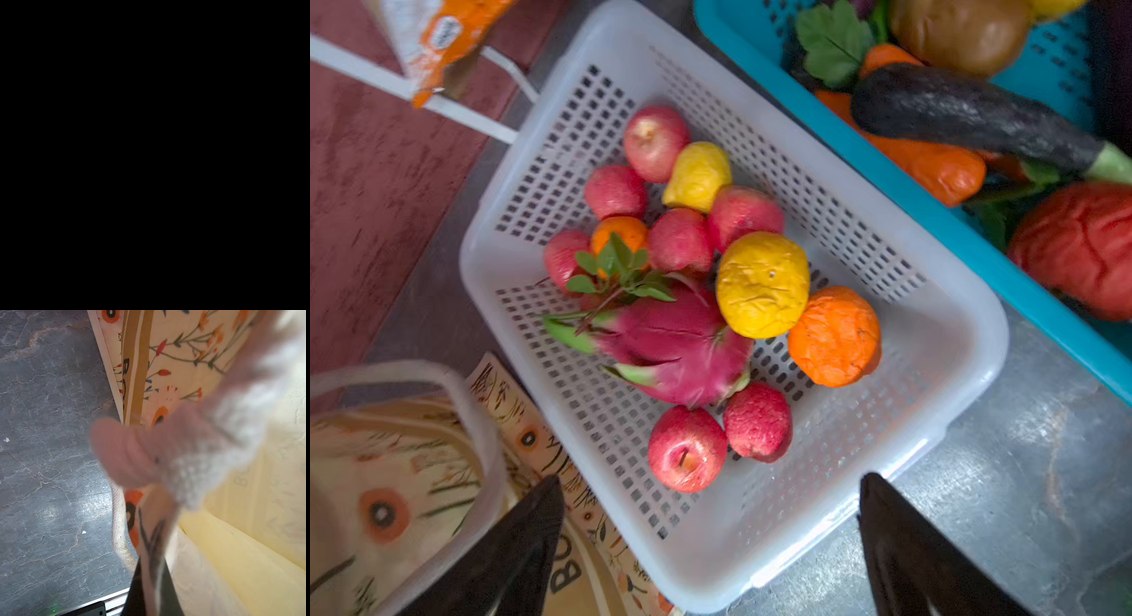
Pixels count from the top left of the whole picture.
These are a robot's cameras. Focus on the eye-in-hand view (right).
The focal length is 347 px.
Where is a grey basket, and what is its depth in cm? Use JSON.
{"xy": [968, 341], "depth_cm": 17.1}
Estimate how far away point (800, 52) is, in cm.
26.6
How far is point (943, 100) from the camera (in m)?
0.206
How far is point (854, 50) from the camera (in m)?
0.257
